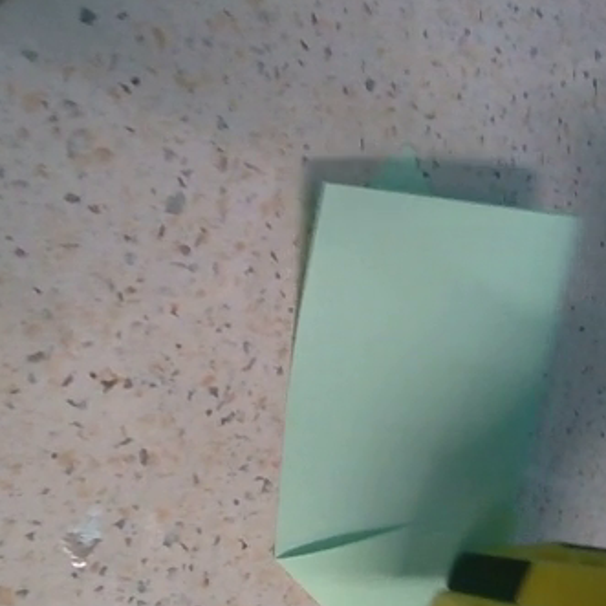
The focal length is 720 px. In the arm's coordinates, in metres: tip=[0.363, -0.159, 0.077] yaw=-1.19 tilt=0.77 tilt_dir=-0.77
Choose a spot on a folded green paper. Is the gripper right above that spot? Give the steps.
Folded green paper: at (423, 370)
Going straight down, the gripper lands at: (77, 438)
Error right in the image ≈ 0.105 m
Error up in the image ≈ -0.003 m
Image right, in the arm's axes = (cos(yaw), sin(yaw)) = (cos(-1.19), sin(-1.19)) = (0.372, -0.928)
Image up, in the arm's axes = (-sin(yaw), cos(yaw)) = (0.928, 0.372)
Move = error right · image right + error up · image up = 0.105 · (0.372, -0.928) + (-0.003) · (0.928, 0.372) = (0.036, -0.099) m
Target = tip + move = (0.363, -0.159) + (0.036, -0.099) = (0.399, -0.258) m
Length of the move = √(0.036² + (-0.099)²) = 0.105 m
Lined up (within 0.02 m)? 0.105 ≥ 0.02, so no
